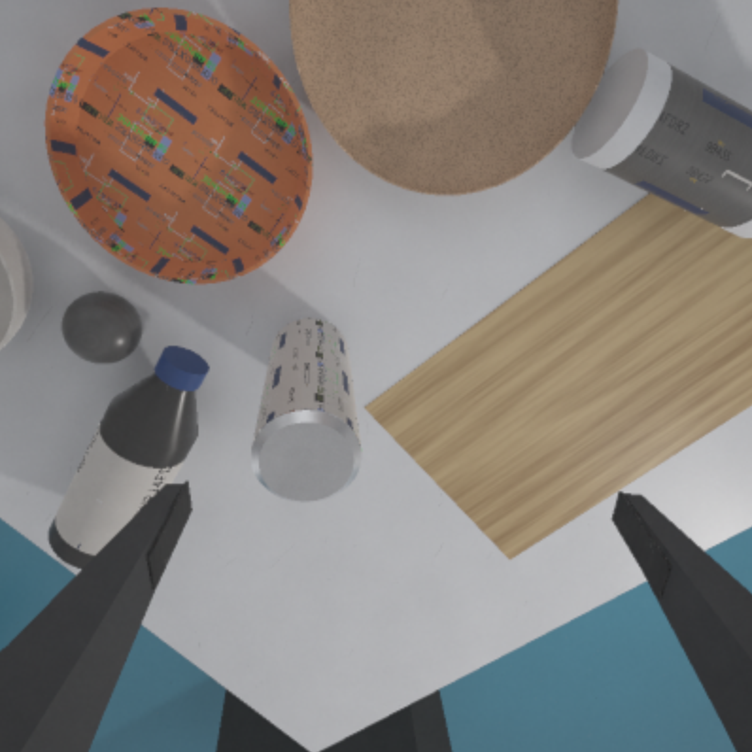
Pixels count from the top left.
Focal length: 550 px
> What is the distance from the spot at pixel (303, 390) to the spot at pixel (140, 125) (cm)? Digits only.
17.9
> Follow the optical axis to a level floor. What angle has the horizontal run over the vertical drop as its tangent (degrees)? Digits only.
26
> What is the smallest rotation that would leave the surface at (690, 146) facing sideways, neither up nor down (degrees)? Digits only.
81
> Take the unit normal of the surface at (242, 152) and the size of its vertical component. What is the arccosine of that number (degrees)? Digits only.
0
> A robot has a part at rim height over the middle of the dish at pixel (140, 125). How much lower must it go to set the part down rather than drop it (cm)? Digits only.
2.1
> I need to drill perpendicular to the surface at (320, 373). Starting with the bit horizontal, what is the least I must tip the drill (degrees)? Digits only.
0
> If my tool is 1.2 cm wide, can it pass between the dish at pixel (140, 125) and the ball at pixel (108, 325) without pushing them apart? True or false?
True
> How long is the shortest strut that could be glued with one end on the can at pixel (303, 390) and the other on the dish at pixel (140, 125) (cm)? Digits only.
4.5
